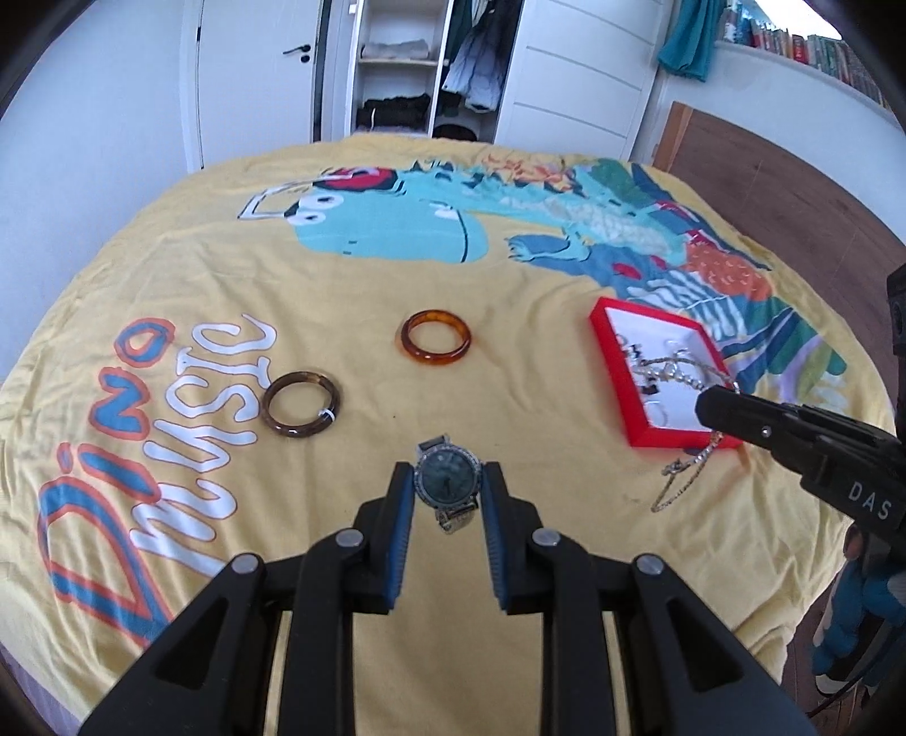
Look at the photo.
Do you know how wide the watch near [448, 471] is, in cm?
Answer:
Width-wise, the watch near [448, 471] comes in at 2 cm.
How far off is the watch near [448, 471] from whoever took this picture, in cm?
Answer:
The depth of the watch near [448, 471] is 12 cm.
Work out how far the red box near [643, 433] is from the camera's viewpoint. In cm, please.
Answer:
In this image, the depth of the red box near [643, 433] is roughly 30 cm.
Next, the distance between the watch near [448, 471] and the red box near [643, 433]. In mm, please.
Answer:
Measured point to point, the watch near [448, 471] and the red box near [643, 433] are 270 mm apart.
